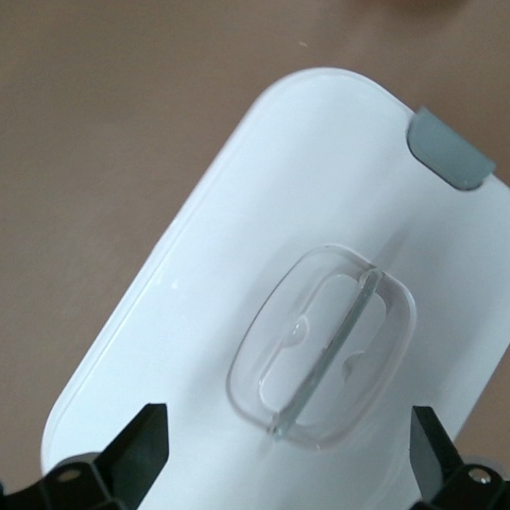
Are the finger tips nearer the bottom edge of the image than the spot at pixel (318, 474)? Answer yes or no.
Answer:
No.
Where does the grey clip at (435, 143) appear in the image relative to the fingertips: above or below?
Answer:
Above.
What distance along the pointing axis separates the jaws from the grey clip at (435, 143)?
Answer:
13.2 centimeters.
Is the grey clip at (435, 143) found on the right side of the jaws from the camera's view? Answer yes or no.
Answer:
Yes.
